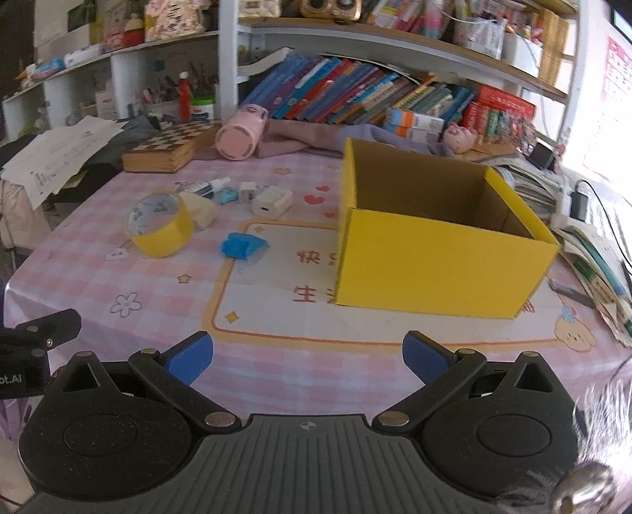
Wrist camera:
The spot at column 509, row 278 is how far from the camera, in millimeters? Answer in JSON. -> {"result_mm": 267}
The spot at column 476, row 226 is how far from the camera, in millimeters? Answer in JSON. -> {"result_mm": 437}
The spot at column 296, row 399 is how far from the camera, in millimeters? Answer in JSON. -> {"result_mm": 236}
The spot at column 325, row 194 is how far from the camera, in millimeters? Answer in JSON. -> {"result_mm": 510}
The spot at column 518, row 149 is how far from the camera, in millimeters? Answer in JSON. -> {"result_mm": 633}
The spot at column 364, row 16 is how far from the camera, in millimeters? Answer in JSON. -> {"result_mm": 546}
